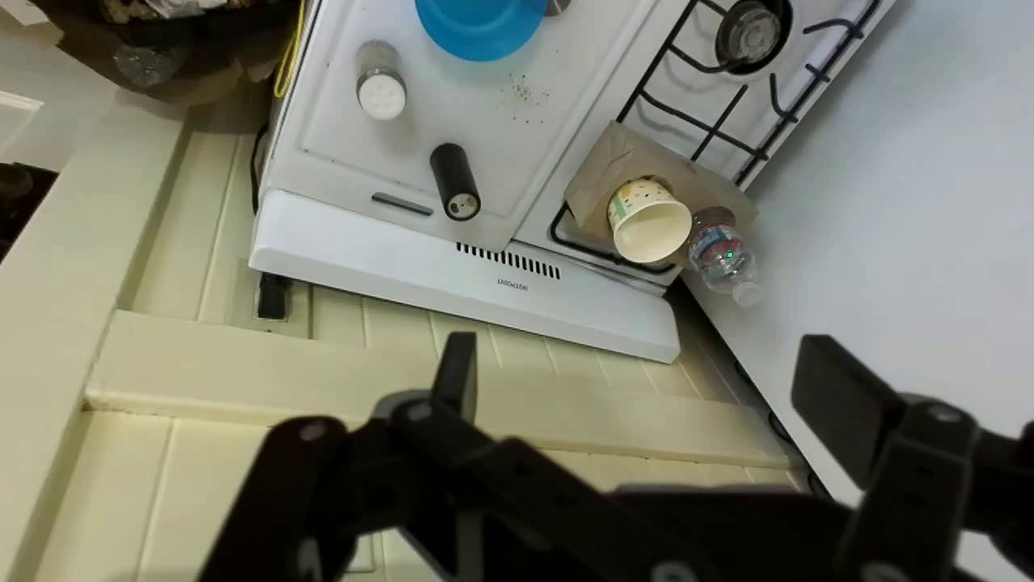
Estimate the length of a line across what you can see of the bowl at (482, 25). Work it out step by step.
True size ≈ 10.1 cm
Opposite edges: (426, 31), (535, 31)
Size in the image = 535 − 426 = 109 px
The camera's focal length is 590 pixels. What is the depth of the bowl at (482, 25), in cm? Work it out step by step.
Depth = focal length × true size ÷ size in the image = 590 × 10.1 ÷ 109 = 54.7 cm
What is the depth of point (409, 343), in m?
0.683
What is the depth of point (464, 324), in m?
0.748
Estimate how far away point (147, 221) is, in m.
0.622
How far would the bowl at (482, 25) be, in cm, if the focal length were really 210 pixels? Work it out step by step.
Depth = focal length × true size ÷ size in the image = 210 × 10.1 ÷ 109 = 19.5 cm
